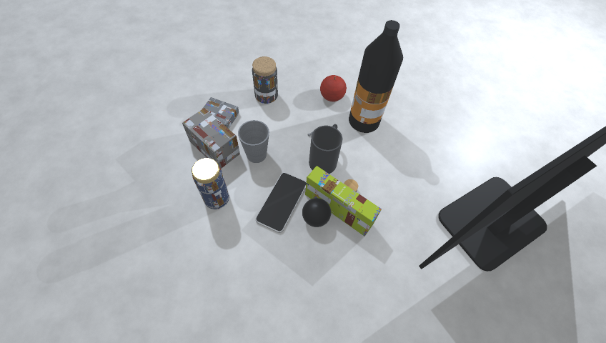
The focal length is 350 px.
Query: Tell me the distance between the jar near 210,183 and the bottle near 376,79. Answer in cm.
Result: A straight line from the jar near 210,183 to the bottle near 376,79 would be 43.3 centimetres long.
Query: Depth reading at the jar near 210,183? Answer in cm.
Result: From the viewpoint of this photo, the jar near 210,183 is 73.3 centimetres away.
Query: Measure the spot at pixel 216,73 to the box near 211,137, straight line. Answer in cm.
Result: Measured point to point, the spot at pixel 216,73 and the box near 211,137 are 31.0 centimetres apart.
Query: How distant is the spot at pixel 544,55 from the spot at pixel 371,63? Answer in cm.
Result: The distance from the spot at pixel 371,63 to the spot at pixel 544,55 is 76.3 centimetres.
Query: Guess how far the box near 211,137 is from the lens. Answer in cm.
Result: The depth of the box near 211,137 is 84.4 centimetres.
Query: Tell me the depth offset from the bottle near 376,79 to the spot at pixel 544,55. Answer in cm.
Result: Depth-wise, the spot at pixel 544,55 exceeds the bottle near 376,79 by 35.9 centimetres.
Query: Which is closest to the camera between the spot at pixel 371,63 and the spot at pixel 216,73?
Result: Checking the spot at pixel 371,63 against the spot at pixel 216,73, the one with less depth is the spot at pixel 371,63.
